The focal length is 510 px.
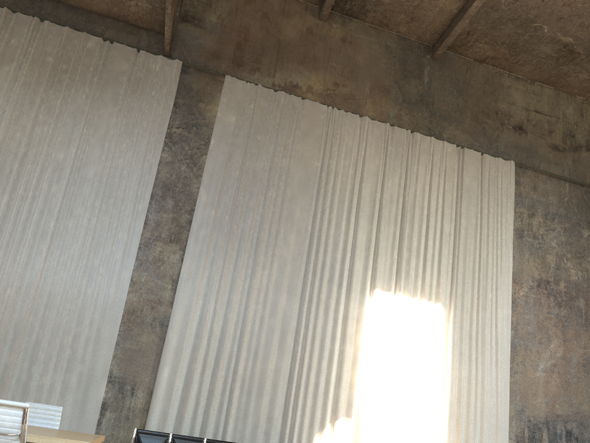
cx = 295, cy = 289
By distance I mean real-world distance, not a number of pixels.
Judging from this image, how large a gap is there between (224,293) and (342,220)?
318 centimetres

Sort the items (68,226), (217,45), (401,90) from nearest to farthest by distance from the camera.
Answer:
(68,226)
(217,45)
(401,90)

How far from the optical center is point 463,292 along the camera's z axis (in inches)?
467

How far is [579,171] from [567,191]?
0.83 metres

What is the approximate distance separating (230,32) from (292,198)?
4408 mm

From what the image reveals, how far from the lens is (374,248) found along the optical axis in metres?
11.6

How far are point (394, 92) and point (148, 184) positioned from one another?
22.1ft

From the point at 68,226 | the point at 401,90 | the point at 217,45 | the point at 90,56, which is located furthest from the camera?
the point at 401,90

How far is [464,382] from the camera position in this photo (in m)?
11.3

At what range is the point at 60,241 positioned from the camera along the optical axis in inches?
384

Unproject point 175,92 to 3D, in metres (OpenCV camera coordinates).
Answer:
(-2.62, -4.34, 11.11)

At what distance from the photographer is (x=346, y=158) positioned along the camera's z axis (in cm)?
1187

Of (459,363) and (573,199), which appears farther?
(573,199)

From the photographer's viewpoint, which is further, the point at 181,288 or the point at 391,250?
the point at 391,250

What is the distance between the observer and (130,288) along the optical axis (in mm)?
10031

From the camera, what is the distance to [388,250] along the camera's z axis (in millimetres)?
11605

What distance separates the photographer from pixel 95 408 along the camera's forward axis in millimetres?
9234

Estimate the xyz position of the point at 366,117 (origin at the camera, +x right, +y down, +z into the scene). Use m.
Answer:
(1.72, -4.15, 12.22)

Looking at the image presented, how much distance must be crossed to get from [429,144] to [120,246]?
7.80 meters

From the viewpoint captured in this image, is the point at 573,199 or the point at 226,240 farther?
the point at 573,199

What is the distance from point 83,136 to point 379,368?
7.81m

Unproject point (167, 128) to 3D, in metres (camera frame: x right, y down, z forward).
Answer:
(-2.77, -3.52, 11.03)

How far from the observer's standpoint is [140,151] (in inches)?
416
